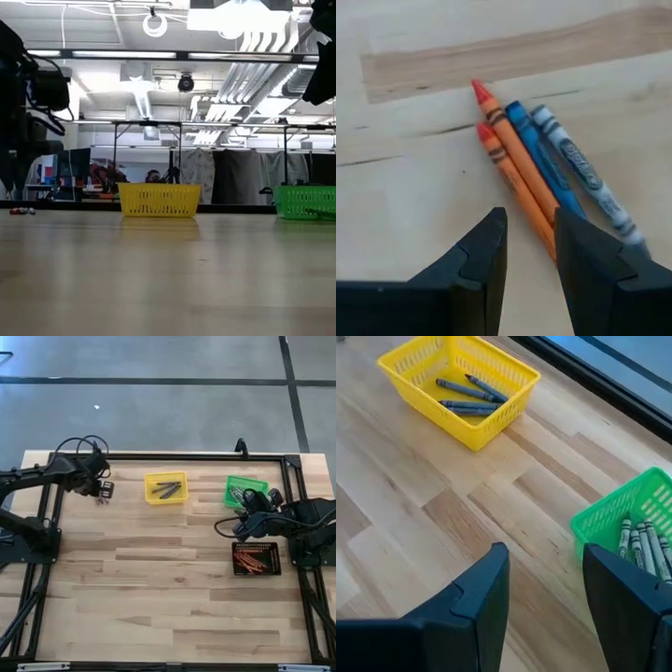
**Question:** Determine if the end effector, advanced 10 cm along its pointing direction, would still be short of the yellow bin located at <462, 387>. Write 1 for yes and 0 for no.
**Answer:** 1

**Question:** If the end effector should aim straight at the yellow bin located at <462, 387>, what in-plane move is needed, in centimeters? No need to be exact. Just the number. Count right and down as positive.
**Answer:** (-9, -6)

